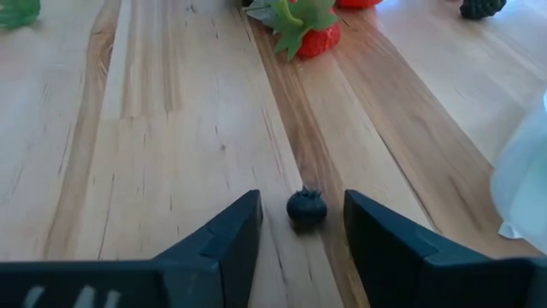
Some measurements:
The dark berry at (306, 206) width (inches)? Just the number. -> 0.5
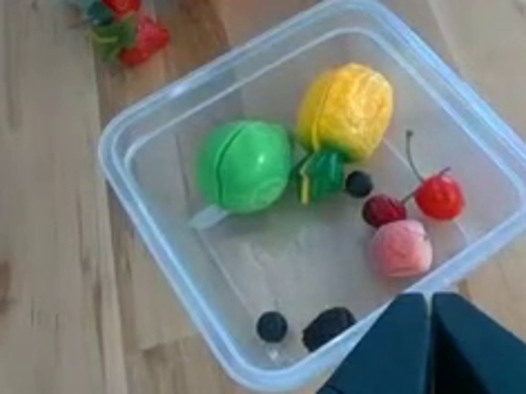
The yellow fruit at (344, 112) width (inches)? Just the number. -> 1.9
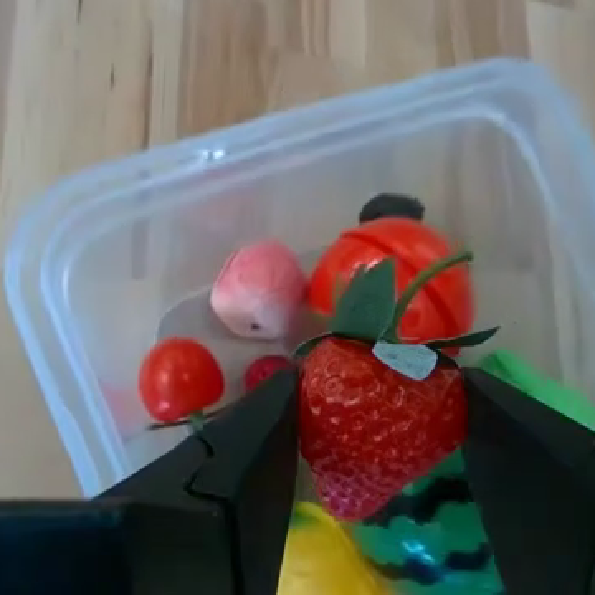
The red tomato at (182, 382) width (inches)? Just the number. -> 1.0
